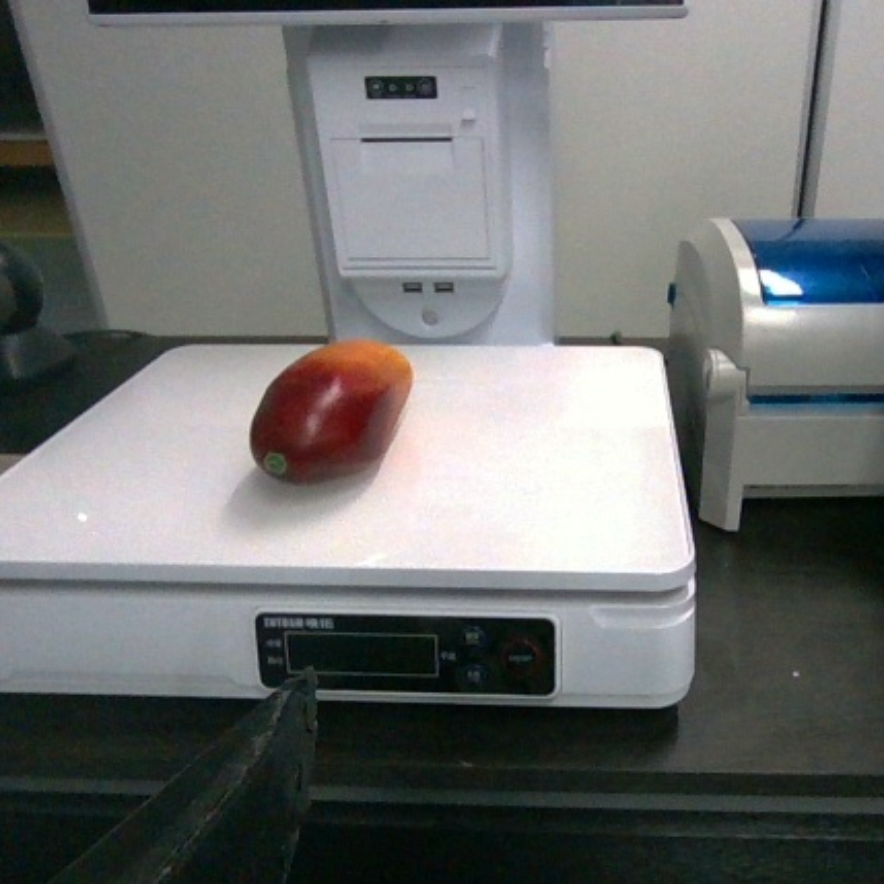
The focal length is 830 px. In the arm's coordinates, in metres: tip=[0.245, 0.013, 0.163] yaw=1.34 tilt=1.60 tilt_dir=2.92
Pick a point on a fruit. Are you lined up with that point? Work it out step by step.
Fruit: pixel (332, 409)
Where the gripper would land if lowered vertically: below the picture
Offset right in the picture ≈ -0.123 m
Offset up in the picture ≈ 0.282 m
Picture right, in the arm's axes = (cos(yaw), sin(yaw)) = (cos(1.34), sin(1.34)) = (0.229, 0.973)
Picture up, in the arm's axes = (-sin(yaw), cos(yaw)) = (-0.973, 0.229)
Move = offset right × picture right + offset up × picture up = -0.123 × (0.229, 0.973) + 0.282 × (-0.973, 0.229) = (-0.303, -0.055) m
New position = tip + move = (0.245, 0.013) + (-0.303, -0.055) = (-0.058, -0.042) m
Length of the move = √((-0.303)² + (-0.055)²) = 0.308 m
Lined up (within 0.02 m)? 0.308 ≥ 0.02, so no
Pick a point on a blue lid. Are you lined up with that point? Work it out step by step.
Blue lid: pixel (854, 361)
Where the gripper would land if lowered vertically: below the picture
Offset right in the picture ≈ 0.151 m
Offset up in the picture ≈ 0.392 m
Picture right, in the arm's axes = (cos(yaw), sin(yaw)) = (cos(1.34), sin(1.34)) = (0.229, 0.973)
Picture up, in the arm's axes = (-sin(yaw), cos(yaw)) = (-0.973, 0.229)
Move = offset right × picture right + offset up × picture up = 0.151 × (0.229, 0.973) + 0.392 × (-0.973, 0.229) = (-0.347, 0.237) m
New position = tip + move = (0.245, 0.013) + (-0.347, 0.237) = (-0.102, 0.250) m
Length of the move = √((-0.347)² + 0.237²) = 0.420 m
Lined up (within 0.02 m)? 0.420 ≥ 0.02, so no
